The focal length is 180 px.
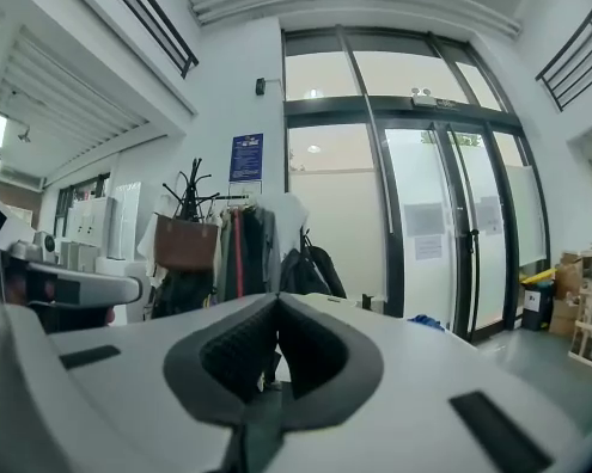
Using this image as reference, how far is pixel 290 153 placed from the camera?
175.0 cm

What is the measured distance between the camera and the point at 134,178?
158.0 cm

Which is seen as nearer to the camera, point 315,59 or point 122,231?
point 122,231

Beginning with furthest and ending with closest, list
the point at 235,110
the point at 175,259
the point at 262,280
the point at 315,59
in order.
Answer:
the point at 315,59 → the point at 235,110 → the point at 262,280 → the point at 175,259

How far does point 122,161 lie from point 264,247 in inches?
95.78

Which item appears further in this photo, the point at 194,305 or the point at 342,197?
the point at 342,197

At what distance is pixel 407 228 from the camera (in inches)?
62.37

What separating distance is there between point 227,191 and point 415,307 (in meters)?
2.009

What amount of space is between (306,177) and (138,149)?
2.182 meters

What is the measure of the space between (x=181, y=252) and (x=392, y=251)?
1.631m

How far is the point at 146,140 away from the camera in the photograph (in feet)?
5.126

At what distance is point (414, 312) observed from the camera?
60.90 inches

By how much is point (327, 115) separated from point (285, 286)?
176.0cm

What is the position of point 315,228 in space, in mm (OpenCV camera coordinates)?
(180, -71, 1701)

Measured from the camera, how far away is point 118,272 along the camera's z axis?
968mm

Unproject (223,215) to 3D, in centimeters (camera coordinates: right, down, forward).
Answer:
(-48.6, -13.2, 113.7)

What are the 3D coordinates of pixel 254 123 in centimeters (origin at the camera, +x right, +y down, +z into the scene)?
(-37.8, -104.6, 144.0)

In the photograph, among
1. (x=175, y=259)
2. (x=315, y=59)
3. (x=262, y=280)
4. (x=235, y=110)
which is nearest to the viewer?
(x=175, y=259)

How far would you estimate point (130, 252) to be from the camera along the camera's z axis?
1.118m

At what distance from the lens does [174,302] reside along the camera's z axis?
0.765 m

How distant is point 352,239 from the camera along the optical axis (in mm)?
1658

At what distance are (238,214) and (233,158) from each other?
69.4 cm

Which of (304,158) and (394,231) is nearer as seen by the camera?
(394,231)
